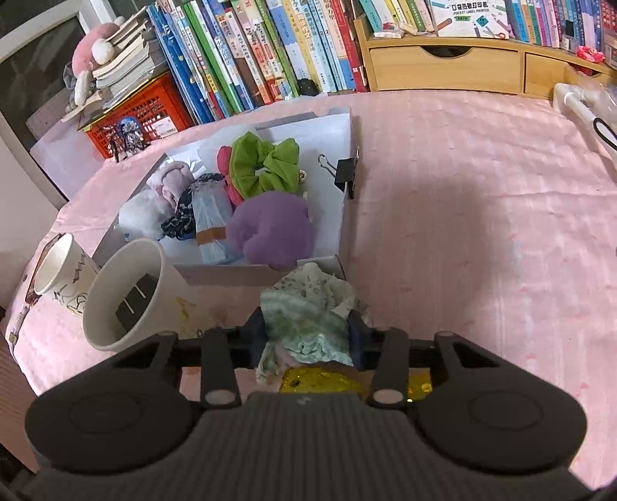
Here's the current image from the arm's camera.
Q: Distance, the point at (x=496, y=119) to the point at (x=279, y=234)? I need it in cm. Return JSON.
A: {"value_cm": 30.4}
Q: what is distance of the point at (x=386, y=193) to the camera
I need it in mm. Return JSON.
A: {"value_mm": 252}
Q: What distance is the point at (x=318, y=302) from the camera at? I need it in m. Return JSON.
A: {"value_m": 0.127}
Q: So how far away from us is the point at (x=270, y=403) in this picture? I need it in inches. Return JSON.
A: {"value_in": 2.2}
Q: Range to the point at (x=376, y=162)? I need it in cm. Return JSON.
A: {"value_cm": 28.5}
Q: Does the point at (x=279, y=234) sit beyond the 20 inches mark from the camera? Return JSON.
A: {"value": false}
